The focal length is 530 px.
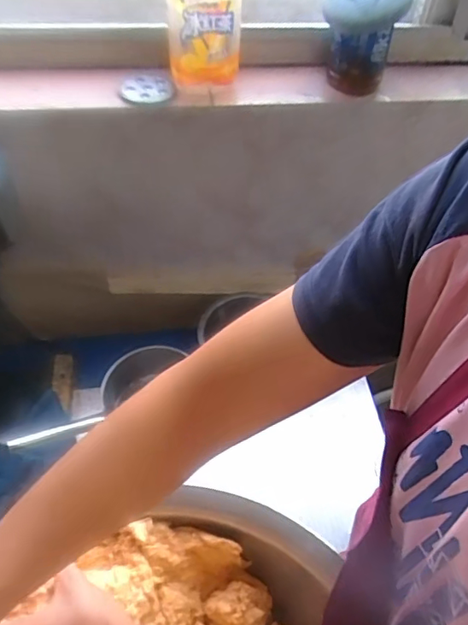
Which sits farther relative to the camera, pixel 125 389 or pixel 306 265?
pixel 306 265

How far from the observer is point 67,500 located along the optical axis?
0.339 meters

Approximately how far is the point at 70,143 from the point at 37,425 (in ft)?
1.448

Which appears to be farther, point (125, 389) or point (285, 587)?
point (125, 389)

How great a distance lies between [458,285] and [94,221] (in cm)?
73.9

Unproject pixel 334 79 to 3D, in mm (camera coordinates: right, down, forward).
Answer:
(153, -354, 807)

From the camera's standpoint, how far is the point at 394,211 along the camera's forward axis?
0.945ft

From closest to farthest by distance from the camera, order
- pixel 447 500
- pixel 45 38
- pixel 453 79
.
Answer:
pixel 447 500, pixel 45 38, pixel 453 79

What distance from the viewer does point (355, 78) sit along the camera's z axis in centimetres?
78.1

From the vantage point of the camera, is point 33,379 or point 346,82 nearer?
point 346,82

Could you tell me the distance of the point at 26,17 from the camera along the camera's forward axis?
2.784ft

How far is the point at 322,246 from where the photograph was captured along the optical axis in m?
1.005

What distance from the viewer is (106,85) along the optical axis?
781mm

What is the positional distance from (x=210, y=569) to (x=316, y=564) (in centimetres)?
10.9

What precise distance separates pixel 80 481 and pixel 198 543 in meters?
0.200

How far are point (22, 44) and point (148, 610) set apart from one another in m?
0.700

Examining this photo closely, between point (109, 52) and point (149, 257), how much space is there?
330mm

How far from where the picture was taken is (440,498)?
0.824 ft

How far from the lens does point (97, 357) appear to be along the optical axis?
3.265 feet

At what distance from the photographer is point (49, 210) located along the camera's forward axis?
2.847ft

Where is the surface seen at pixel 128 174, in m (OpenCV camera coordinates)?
(-0.175, -0.228, 0.892)

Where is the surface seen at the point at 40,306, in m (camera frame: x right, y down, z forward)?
(-0.344, -0.010, 0.960)

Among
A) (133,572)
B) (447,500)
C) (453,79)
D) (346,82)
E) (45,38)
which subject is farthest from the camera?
(453,79)
